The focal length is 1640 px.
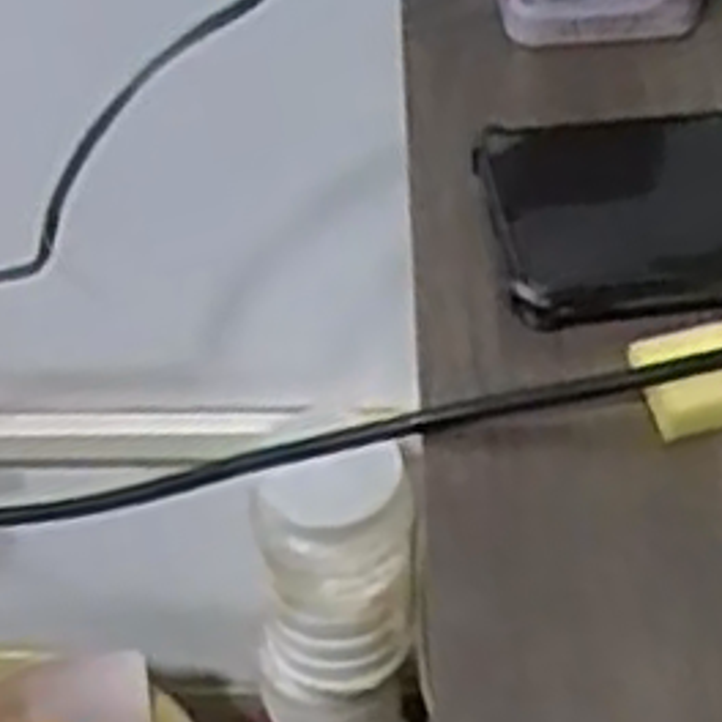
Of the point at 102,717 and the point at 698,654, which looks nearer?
the point at 698,654

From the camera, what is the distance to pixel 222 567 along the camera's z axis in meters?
0.983

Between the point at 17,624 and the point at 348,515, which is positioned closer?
the point at 348,515

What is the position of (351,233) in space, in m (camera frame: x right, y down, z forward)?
(-0.004, -0.059, 0.776)

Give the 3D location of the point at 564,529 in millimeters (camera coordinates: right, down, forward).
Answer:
(58, 48, 462)

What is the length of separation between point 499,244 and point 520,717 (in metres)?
0.155

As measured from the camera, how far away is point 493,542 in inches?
18.18

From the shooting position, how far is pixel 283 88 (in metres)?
0.684

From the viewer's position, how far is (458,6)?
1.965 feet

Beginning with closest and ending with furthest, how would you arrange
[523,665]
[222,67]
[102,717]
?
[523,665]
[222,67]
[102,717]

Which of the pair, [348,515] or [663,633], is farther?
[348,515]

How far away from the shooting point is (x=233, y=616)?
1031 mm

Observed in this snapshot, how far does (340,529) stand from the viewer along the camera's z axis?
2.602 ft

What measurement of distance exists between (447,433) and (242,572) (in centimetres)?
52.3

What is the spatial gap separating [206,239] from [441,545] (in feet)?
1.130

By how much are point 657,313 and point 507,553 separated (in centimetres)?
9.7

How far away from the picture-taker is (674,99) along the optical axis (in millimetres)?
558

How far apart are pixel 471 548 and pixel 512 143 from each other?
5.75 inches

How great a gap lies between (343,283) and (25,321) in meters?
0.159

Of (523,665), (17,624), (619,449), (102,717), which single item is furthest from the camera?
(17,624)

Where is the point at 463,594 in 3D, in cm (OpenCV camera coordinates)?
(2.8, 6.5, 45.2)

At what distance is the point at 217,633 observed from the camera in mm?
1047

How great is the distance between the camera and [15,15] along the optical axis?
0.782 metres
